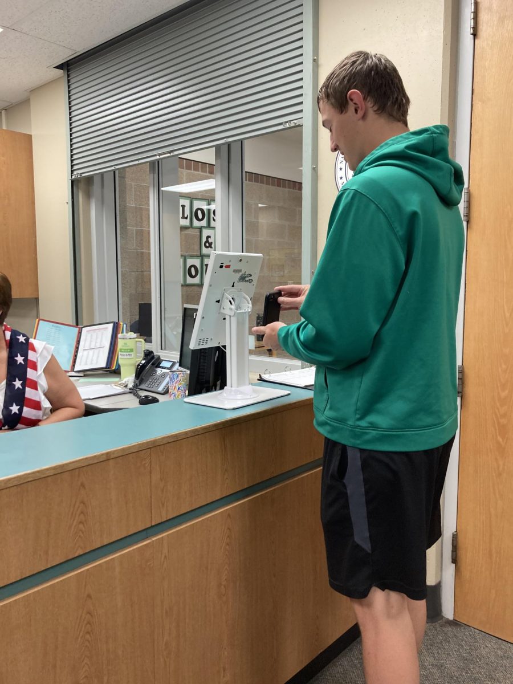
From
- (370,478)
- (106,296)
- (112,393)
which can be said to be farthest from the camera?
(106,296)

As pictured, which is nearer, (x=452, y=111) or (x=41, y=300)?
(x=452, y=111)

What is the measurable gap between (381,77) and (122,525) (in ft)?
3.70

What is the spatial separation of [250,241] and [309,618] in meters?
2.31

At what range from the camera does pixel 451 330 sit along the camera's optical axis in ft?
4.08

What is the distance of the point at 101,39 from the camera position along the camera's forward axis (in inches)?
130

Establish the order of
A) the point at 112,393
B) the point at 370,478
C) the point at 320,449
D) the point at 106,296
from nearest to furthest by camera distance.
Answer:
the point at 370,478 → the point at 320,449 → the point at 112,393 → the point at 106,296

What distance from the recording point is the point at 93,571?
1157mm

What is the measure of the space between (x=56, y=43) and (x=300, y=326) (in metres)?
3.04

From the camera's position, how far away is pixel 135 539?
125cm

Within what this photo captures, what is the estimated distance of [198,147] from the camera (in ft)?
9.72

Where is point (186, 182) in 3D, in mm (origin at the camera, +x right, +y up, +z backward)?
(-482, 1092, -3744)

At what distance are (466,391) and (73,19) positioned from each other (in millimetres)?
2840

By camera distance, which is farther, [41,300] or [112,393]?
[41,300]

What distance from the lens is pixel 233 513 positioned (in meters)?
1.48

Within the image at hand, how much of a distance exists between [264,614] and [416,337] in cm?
97

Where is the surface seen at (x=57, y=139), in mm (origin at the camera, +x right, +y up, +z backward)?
(-1437, 1462, -3953)

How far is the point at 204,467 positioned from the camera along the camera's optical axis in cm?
139

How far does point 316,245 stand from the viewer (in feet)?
8.15

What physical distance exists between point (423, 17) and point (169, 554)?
2.03 metres

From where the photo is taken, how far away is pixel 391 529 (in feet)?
3.77

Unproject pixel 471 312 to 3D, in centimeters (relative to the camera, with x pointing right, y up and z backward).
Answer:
(82, 11, -208)

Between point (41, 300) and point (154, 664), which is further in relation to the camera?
point (41, 300)
